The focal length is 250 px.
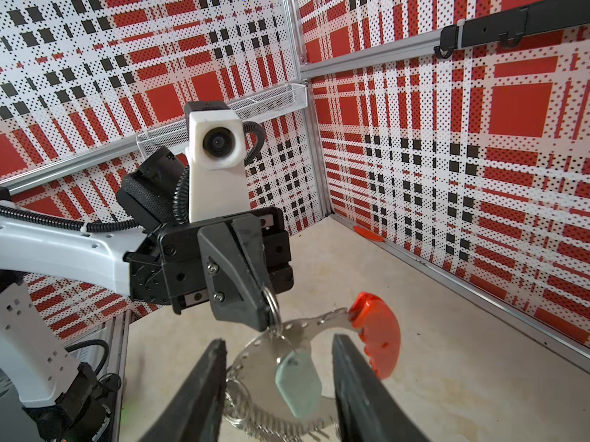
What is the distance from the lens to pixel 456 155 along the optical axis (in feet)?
1.638

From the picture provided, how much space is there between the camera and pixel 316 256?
2.454ft

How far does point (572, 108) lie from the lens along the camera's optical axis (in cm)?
34.4

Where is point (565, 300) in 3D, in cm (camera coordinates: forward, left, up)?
(46.0, -46.1, -12.7)

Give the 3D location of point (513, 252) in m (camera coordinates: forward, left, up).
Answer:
(0.496, -0.408, -0.054)

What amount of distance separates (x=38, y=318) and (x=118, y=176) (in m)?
0.366

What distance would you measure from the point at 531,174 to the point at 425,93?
0.216 meters

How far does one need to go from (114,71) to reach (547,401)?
0.973m

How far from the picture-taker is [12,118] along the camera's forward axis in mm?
481

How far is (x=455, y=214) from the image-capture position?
0.560 metres

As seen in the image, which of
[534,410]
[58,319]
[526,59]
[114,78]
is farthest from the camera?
[58,319]

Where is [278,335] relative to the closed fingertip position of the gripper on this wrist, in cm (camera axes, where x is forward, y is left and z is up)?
(2.7, 0.1, -0.4)

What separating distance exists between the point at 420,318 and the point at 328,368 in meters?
0.214

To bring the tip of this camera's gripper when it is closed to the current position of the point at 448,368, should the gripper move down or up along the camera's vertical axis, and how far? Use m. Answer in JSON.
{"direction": "down", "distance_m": 0.185}

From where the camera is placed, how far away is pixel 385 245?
29.55 inches

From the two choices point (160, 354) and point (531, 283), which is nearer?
point (531, 283)

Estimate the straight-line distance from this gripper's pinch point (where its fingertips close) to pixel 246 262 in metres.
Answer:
0.064

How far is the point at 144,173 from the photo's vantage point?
22.0 cm

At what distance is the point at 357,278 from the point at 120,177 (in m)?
0.657

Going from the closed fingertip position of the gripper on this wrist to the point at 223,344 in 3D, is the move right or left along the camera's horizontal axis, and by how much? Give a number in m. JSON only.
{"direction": "left", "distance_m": 0.019}

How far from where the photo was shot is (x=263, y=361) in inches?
4.60

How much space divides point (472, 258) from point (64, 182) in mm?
955

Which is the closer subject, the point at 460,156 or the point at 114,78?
the point at 460,156

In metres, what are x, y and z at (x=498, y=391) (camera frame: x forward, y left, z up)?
(0.405, -0.308, -0.243)

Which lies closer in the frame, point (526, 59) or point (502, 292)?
point (526, 59)

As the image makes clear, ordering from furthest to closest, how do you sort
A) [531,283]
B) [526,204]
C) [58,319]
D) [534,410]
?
[58,319] > [531,283] > [526,204] > [534,410]

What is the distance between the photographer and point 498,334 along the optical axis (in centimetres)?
47.1
